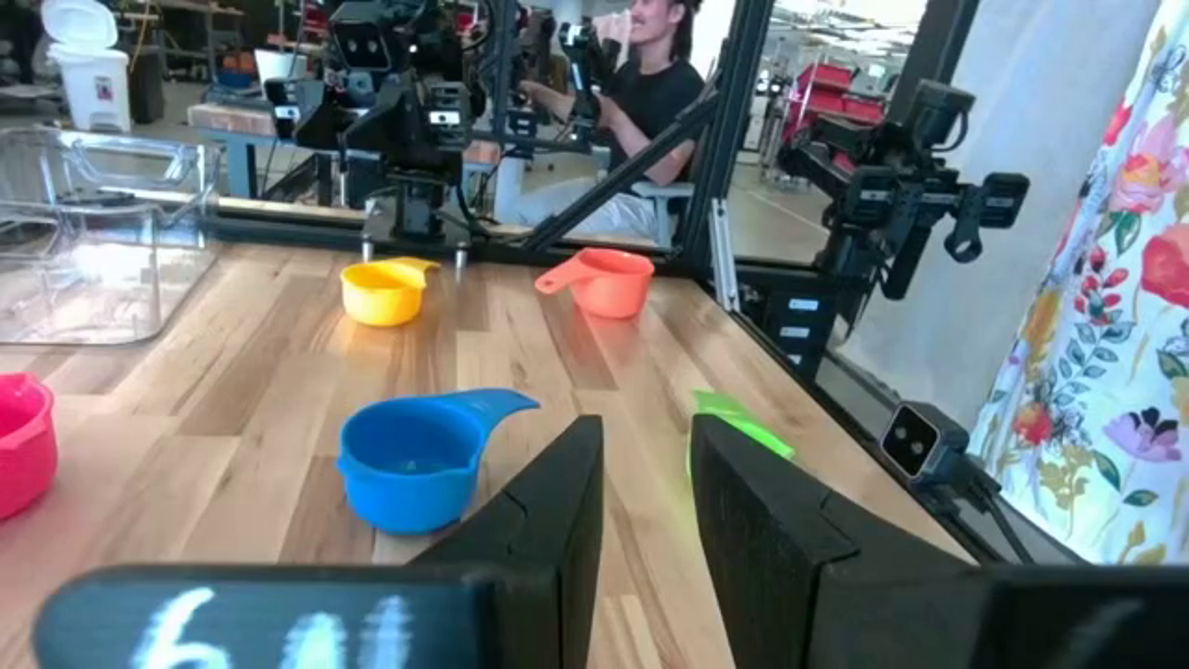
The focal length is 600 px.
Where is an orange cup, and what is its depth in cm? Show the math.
Position in the image: (608, 275)
Edge pixels: (554, 269), (646, 292)
Span in the image = √((646 - 554)² + (292 - 269)²) = 95 px
Physical span ≈ 10.4 cm
Distance = focal length · physical span / span in the image = 600 · 10.4 / 95 = 65.7 cm
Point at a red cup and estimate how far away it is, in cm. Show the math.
Position in the image: (30, 402)
Edge pixels: (28, 374), (28, 504)
Span in the image = 504 - 374 = 130 px
Physical span ≈ 6.6 cm
Distance = focal length · physical span / span in the image = 600 · 6.6 / 130 = 30.5 cm
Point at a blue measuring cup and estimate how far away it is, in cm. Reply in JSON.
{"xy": [415, 437], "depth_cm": 36.1}
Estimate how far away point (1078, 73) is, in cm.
155.9
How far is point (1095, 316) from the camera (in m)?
1.183
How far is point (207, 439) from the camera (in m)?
0.365
